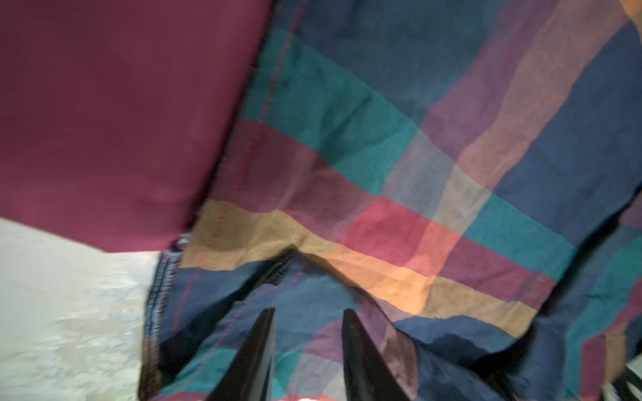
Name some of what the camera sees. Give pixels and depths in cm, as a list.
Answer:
- maroon shirt [103, 121]: 7.4 cm

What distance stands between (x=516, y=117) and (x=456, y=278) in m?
0.11

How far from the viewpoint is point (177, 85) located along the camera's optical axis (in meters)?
0.07

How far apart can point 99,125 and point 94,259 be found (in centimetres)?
8.2

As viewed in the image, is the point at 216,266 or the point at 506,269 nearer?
the point at 216,266

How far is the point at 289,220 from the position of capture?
0.13 meters

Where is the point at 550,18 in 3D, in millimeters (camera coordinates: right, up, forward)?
(114, 77, 105)

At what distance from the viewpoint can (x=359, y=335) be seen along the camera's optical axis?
0.08 metres

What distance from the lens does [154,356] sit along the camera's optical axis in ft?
0.51

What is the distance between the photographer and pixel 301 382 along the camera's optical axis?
7.18 inches

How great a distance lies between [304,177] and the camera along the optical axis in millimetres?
119

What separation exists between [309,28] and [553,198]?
19.9 cm

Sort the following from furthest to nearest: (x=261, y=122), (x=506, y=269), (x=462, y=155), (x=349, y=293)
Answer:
1. (x=506, y=269)
2. (x=349, y=293)
3. (x=462, y=155)
4. (x=261, y=122)

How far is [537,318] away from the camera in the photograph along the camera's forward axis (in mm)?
225

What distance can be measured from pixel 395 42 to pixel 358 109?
0.03m

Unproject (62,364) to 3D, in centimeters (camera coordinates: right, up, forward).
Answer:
(-15.5, -10.1, 14.2)

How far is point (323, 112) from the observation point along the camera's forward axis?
104 millimetres

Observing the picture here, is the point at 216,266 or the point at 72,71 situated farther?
the point at 216,266
